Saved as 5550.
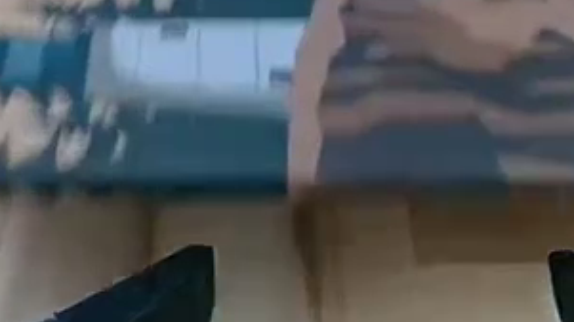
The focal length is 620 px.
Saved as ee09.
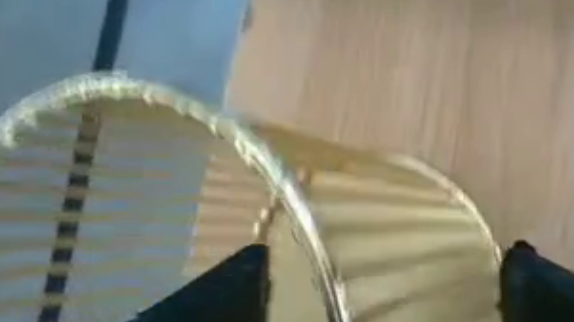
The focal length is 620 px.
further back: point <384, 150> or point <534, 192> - point <384, 150>
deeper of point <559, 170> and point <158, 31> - point <158, 31>
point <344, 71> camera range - 201 mm
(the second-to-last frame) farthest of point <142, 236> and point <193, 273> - point <142, 236>
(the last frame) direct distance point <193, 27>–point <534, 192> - 1325 mm
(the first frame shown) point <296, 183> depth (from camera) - 96 mm
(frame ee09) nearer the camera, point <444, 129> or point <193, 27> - point <444, 129>
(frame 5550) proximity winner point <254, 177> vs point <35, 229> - point <254, 177>
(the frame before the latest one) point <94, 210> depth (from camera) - 136 mm
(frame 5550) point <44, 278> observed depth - 126 mm
